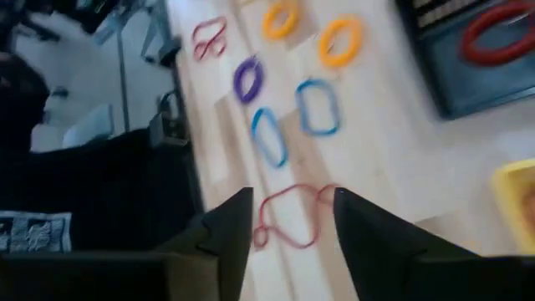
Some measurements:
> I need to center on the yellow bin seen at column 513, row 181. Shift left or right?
Right.
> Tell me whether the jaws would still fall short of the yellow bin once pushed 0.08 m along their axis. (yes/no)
No.
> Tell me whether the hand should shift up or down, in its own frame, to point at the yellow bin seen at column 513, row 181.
Down.
